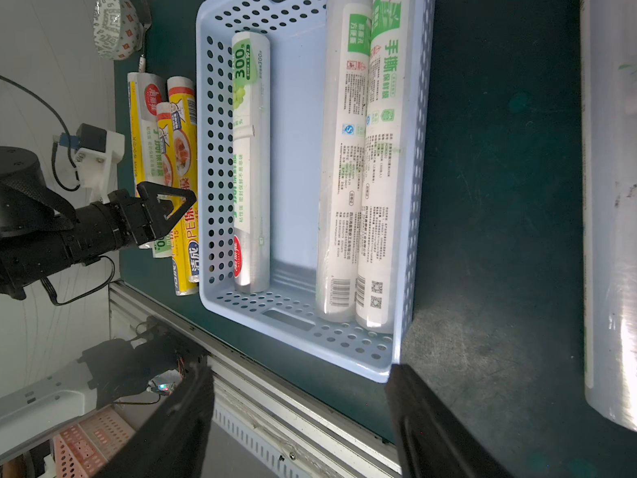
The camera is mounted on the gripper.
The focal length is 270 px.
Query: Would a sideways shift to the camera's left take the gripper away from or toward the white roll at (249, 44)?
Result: toward
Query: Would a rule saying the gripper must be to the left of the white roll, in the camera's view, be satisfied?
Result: no
